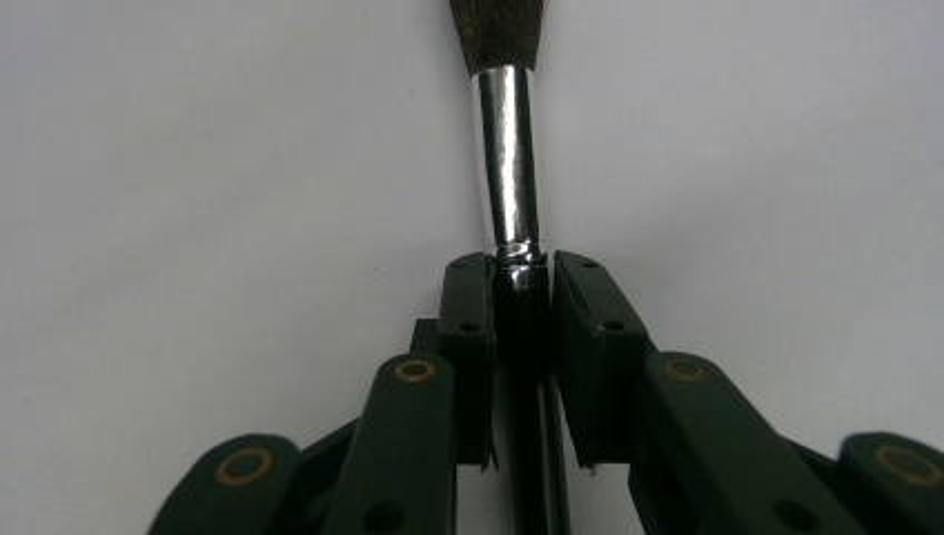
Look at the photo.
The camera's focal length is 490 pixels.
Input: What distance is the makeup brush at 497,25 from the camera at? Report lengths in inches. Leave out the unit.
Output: 3.5
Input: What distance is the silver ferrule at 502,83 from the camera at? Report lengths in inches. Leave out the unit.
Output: 3.4
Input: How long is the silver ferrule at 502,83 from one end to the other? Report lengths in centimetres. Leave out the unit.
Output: 4.0
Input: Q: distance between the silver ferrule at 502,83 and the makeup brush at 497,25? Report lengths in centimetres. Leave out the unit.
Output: 1.2
